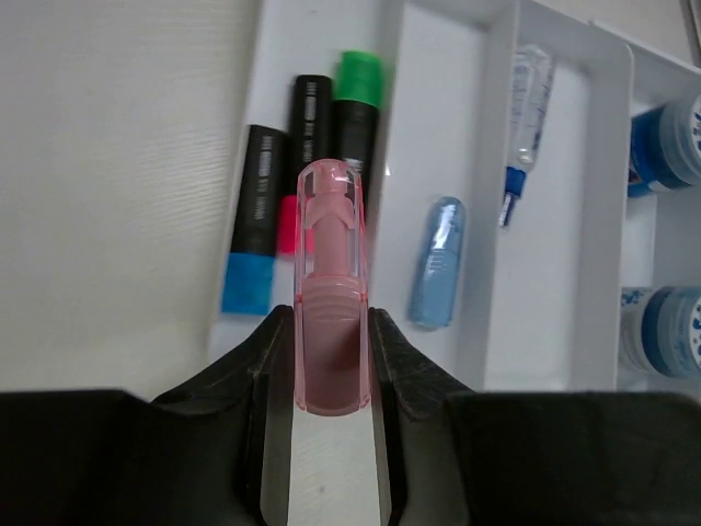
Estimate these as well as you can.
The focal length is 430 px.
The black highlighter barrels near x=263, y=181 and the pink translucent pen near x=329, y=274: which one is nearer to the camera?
the pink translucent pen
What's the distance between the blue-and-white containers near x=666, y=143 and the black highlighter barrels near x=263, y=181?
~27.2 cm
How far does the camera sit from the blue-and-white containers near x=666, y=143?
~29.0 cm
